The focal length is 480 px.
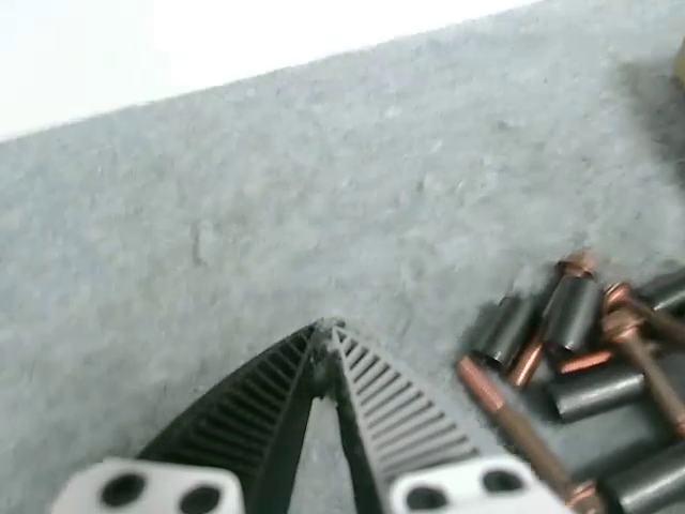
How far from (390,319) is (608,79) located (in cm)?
24.2

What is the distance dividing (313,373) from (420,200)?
7.57 inches

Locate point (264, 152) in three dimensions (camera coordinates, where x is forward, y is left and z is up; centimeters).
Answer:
(35.3, 5.7, 7.7)

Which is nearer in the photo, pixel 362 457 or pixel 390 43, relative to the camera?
pixel 362 457

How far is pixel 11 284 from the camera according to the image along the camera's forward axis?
308mm

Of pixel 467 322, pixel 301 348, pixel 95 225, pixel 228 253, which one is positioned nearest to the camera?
pixel 301 348

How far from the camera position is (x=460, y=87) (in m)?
0.36

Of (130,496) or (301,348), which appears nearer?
(130,496)

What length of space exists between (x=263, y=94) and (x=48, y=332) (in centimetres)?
24.3

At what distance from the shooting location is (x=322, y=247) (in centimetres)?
28.1

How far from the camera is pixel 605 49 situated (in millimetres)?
360

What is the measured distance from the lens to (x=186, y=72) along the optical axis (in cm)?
42.9

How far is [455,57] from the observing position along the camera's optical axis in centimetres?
38.9

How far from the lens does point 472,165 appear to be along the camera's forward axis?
30.2 cm

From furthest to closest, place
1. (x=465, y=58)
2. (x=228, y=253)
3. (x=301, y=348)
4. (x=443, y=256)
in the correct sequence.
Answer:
1. (x=465, y=58)
2. (x=228, y=253)
3. (x=443, y=256)
4. (x=301, y=348)

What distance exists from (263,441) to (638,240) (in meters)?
0.23

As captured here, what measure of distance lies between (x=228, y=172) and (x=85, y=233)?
0.342 feet

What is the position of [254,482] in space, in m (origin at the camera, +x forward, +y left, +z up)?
(0.078, 0.014, -0.036)

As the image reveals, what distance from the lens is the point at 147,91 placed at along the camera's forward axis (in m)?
0.43

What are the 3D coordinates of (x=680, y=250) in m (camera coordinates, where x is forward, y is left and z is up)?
(0.237, -0.165, 0.004)

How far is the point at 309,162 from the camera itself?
0.34 metres

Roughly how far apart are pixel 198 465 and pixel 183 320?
7.62 inches

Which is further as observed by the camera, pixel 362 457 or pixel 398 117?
pixel 398 117
